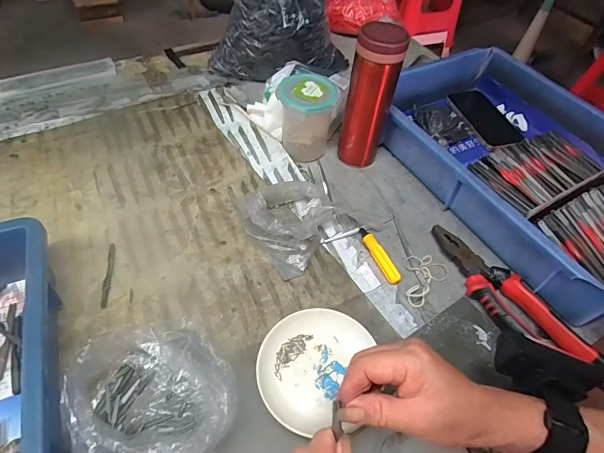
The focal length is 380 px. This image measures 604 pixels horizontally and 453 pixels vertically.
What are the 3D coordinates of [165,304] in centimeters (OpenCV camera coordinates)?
(-14.9, 8.5, 41.9)

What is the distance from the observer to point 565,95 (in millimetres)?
605

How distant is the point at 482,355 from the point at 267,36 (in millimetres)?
543

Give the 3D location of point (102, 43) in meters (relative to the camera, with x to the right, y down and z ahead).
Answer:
(-1.092, -1.003, 2.104)

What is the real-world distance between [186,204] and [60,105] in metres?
0.303

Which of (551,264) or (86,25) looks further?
(86,25)

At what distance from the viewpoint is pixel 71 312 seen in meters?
0.406

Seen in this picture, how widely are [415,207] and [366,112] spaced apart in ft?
0.479

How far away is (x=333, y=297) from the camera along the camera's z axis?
436 mm

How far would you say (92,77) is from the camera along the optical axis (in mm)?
655

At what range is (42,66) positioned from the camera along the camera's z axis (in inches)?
74.96

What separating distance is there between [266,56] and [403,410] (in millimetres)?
572

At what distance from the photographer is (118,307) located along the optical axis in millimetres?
413

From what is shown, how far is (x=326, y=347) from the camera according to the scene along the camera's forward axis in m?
0.395

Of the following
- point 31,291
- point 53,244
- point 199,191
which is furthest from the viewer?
point 199,191

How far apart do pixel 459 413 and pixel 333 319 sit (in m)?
0.168

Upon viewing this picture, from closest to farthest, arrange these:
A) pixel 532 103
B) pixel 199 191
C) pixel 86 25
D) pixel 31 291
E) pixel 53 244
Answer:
pixel 31 291, pixel 53 244, pixel 199 191, pixel 532 103, pixel 86 25

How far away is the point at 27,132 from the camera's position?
1.864ft

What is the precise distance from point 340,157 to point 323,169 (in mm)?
36

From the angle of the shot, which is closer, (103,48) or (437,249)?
(437,249)

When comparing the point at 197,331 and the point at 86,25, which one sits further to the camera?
the point at 86,25

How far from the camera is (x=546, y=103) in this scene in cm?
63.6

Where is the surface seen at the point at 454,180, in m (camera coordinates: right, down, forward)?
(0.193, -0.058, 0.488)
